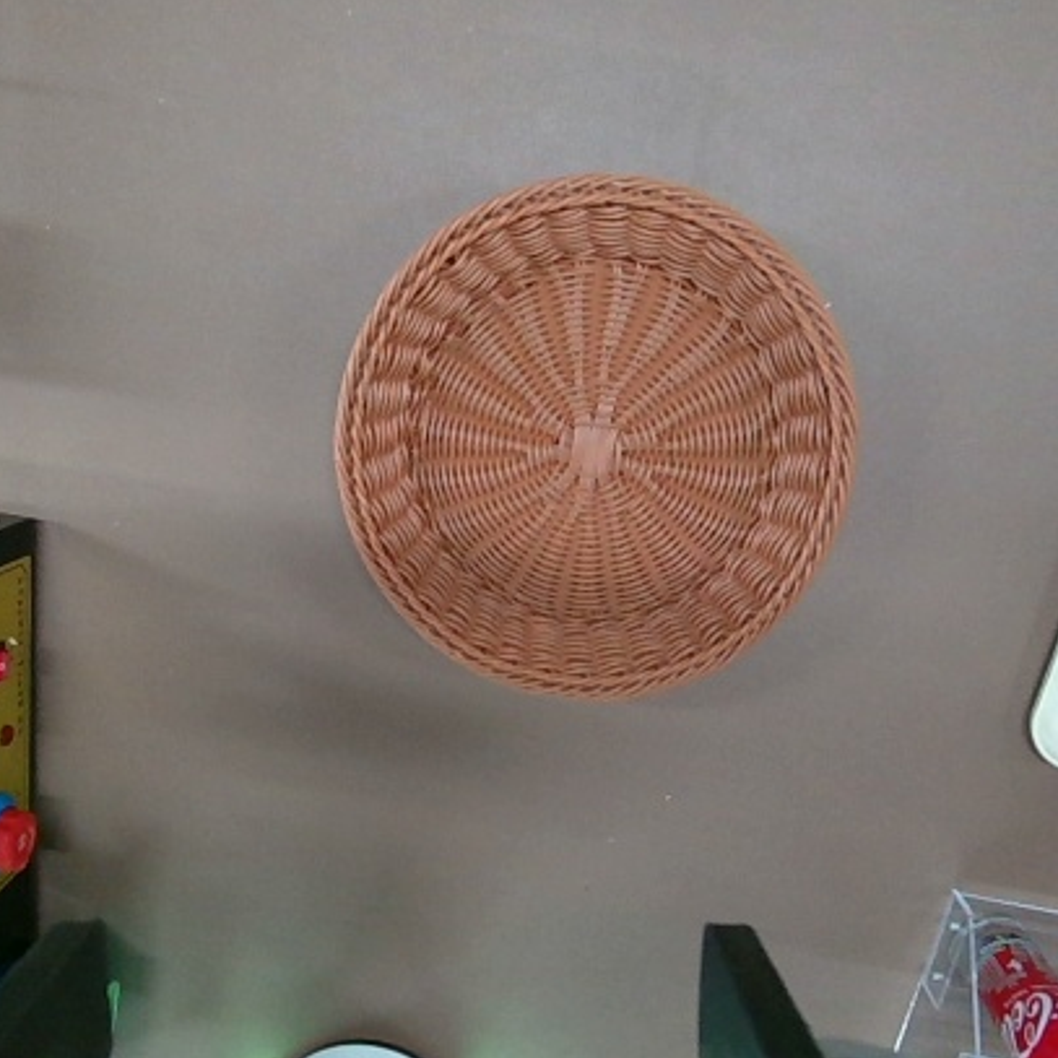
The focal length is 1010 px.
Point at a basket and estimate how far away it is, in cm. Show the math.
Location: (599, 409)
Opposite edges: (559, 691), (633, 177)
Size in pixels = sqrt((633 - 559)**2 + (691 - 177)**2) = 519 px
Physical size ~ 28.9 cm
Distance = focal length * physical size / size in pixels = 1010 * 28.9 / 519 = 56.2 cm
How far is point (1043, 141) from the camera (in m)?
0.557
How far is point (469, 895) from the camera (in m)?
0.717
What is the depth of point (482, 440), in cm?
61.6
